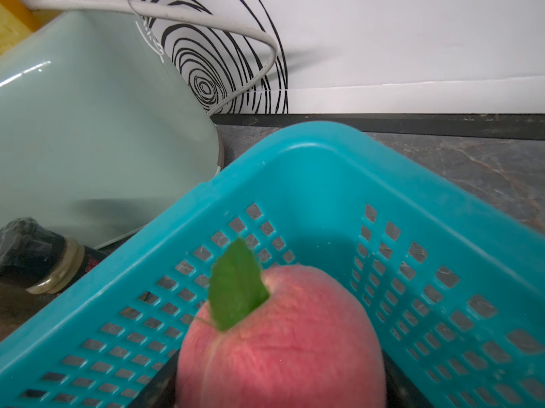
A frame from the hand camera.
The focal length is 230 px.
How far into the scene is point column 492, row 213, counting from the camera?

6.0 cm

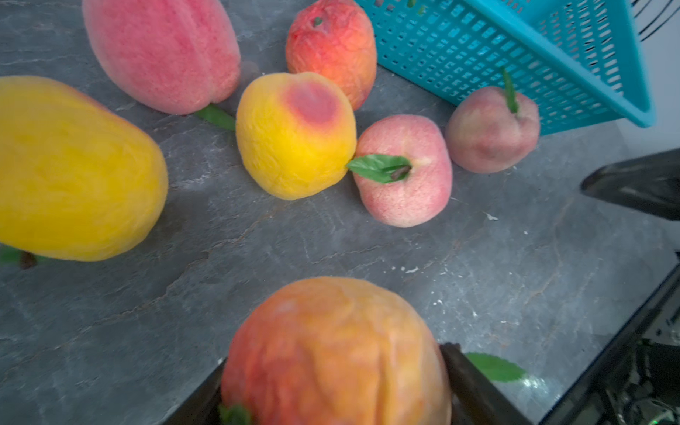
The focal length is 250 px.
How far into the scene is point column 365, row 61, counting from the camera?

17.8 cm

